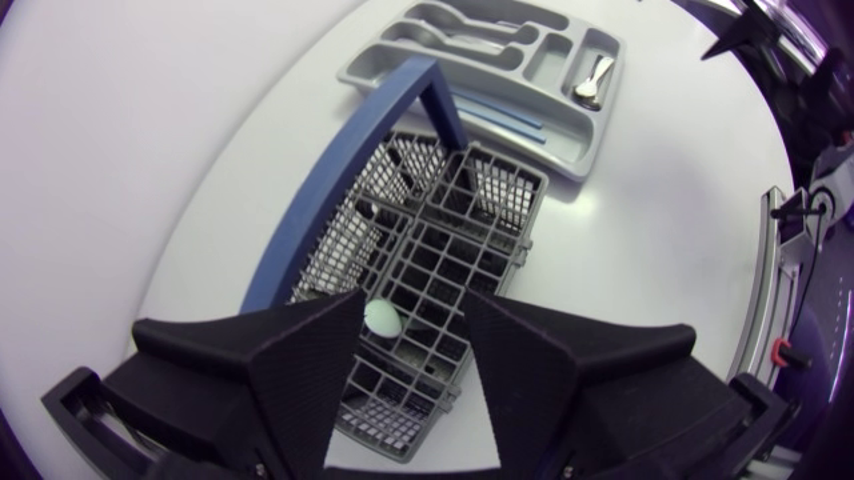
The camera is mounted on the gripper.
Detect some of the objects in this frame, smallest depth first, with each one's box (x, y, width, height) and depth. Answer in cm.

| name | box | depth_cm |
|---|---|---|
| gray dishwasher cutlery basket | [243, 57, 304, 406] | 21.3 |
| gray cutlery tray | [338, 0, 288, 181] | 33.0 |

